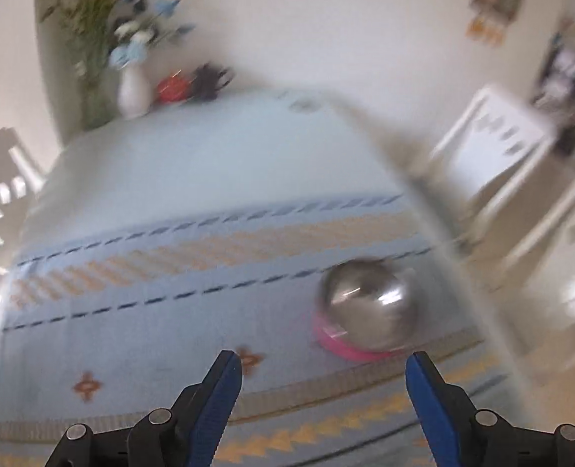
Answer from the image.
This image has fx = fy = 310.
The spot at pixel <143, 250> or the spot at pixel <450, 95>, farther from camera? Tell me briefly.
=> The spot at pixel <450, 95> lies farther out.
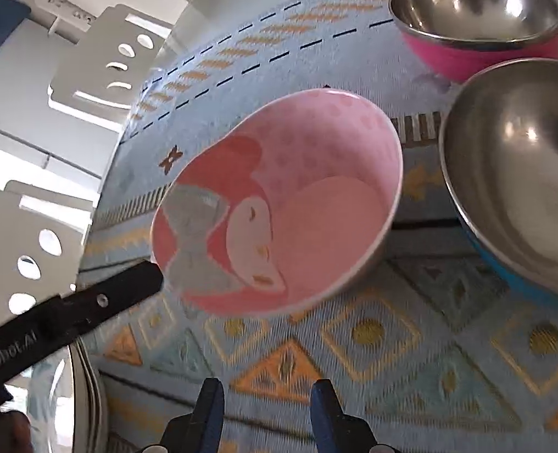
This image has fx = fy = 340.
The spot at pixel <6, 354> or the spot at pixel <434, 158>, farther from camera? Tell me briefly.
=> The spot at pixel <434, 158> lies farther out.
